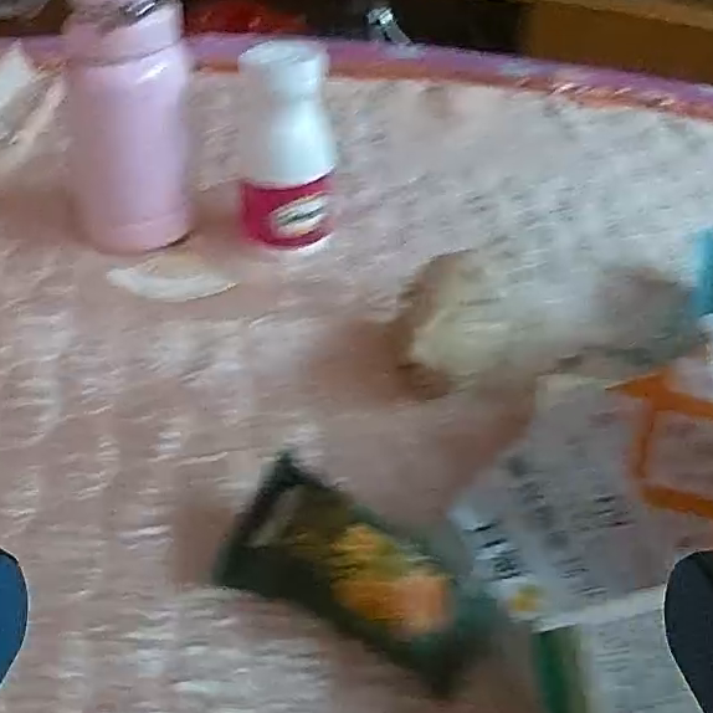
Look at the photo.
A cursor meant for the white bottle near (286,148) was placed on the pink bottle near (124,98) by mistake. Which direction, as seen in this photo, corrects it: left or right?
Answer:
Right
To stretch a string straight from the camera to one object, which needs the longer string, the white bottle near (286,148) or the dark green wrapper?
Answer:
The white bottle
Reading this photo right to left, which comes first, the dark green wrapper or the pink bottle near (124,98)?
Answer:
The dark green wrapper
